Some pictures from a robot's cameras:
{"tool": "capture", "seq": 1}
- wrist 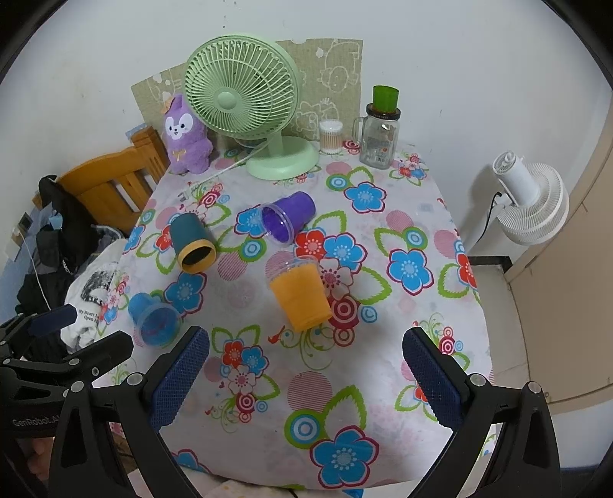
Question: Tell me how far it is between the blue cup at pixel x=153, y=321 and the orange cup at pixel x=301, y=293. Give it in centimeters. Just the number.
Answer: 22.4

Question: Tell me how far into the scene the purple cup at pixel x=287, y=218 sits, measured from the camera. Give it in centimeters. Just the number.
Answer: 34.1

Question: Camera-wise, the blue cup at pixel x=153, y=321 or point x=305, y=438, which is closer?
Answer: point x=305, y=438

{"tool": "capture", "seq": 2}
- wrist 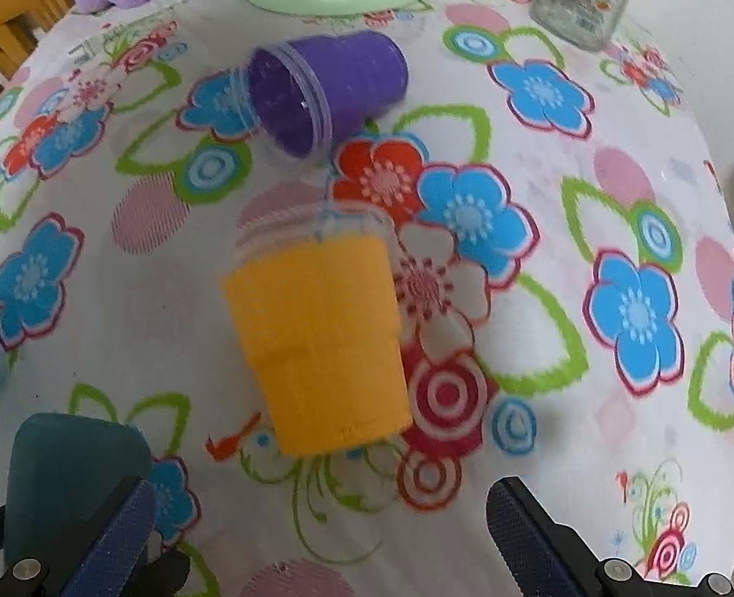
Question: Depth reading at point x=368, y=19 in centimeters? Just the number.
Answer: 29.4

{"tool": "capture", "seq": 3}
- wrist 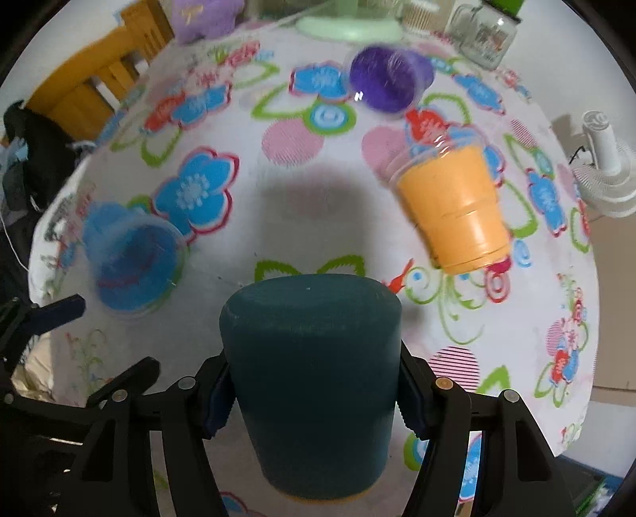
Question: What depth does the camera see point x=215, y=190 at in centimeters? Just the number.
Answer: 18.0

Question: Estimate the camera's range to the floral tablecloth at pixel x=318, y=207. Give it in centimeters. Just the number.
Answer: 17.6

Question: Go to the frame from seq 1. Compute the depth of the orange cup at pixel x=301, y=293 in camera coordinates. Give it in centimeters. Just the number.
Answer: 28.7

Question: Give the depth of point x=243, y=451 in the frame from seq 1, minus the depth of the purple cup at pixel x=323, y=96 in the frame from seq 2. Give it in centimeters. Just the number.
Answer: 5.1

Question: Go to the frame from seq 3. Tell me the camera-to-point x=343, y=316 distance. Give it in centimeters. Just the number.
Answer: 7.1

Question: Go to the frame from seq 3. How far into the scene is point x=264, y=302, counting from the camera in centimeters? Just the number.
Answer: 7.9

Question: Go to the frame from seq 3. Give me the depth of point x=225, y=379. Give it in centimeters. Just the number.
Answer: 8.2

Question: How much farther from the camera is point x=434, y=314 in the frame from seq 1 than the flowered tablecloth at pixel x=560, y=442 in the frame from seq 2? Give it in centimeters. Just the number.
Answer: 12.9

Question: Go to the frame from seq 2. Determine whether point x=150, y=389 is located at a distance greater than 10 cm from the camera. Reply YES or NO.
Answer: YES

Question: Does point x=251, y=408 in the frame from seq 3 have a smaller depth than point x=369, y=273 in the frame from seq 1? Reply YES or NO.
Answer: YES

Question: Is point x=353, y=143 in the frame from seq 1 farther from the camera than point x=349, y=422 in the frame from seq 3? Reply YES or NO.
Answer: YES

